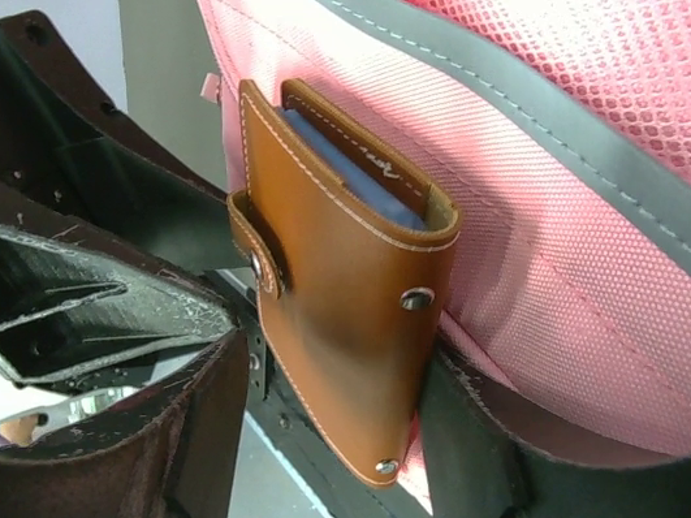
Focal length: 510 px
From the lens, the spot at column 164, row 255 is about 20.3 cm away.
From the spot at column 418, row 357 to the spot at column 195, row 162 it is 38.3 cm.
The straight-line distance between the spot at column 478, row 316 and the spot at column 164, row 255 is 13.4 cm.
